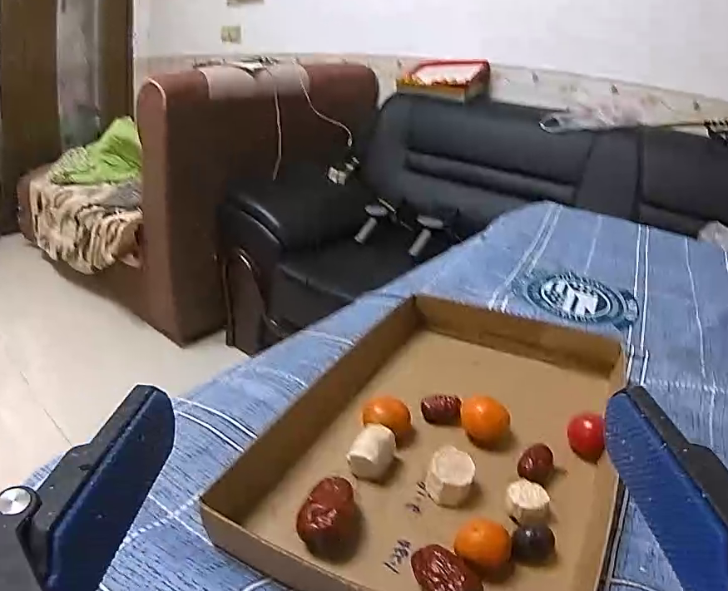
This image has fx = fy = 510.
### The spot at pixel column 414, row 41 further away than the red tomato?
yes

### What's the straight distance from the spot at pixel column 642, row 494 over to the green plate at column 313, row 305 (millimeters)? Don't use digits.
not found

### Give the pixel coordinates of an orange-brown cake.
no orange-brown cake in this image

### what is distance of the spot at pixel column 68, row 145 to the camera
(in millimeters) Don't use digits.
two thousand nine hundred three millimetres

### When you look at this picture and think about how far things are from the camera, which would you say is nearer, the shallow cardboard tray at column 260, row 476 or the spot at pixel column 59, row 5?
the shallow cardboard tray at column 260, row 476

